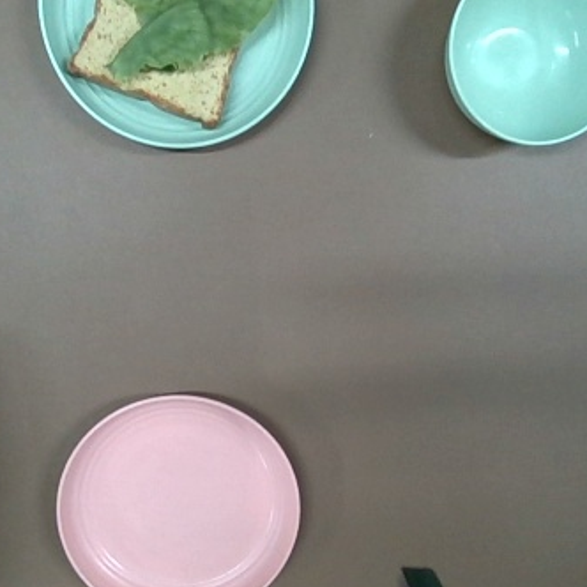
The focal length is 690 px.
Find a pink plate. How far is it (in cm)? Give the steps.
Location: (177, 492)
Edge pixels: (57, 509), (299, 509)
Size in the image = 299 - 57 = 242 px
Real size ~ 19.9 cm
Distance = focal length * real size / size in the image = 690 * 19.9 / 242 = 56.7 cm
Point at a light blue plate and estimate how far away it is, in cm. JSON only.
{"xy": [273, 59], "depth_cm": 51.2}
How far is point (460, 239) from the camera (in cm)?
55.3
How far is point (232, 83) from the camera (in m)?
0.515
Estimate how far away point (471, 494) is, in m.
0.592
